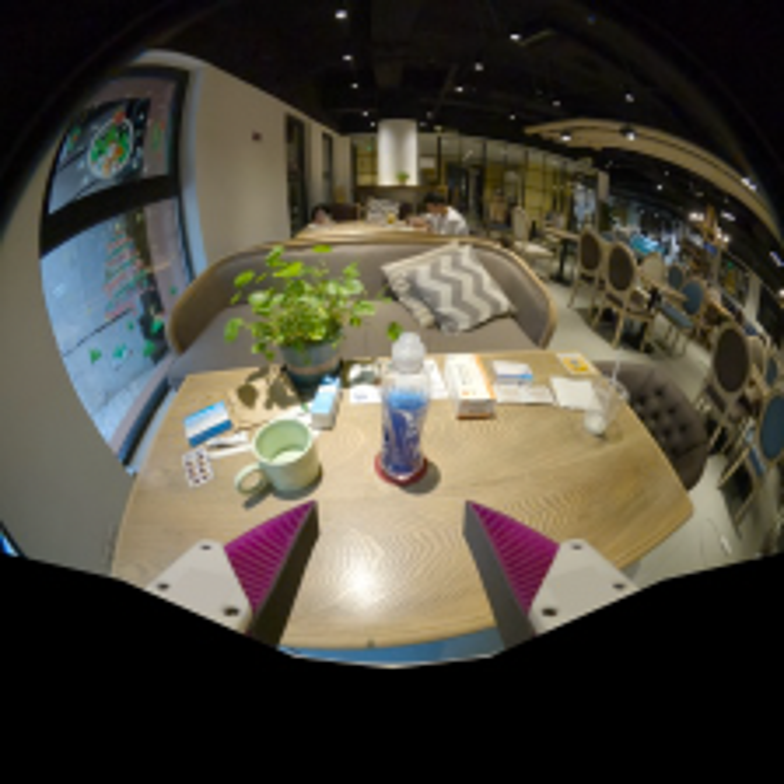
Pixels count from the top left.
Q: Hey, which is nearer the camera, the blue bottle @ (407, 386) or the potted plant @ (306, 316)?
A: blue bottle
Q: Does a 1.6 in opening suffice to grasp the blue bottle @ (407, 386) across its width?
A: No.
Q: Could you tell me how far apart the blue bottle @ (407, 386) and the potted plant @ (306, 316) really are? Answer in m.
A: 0.292
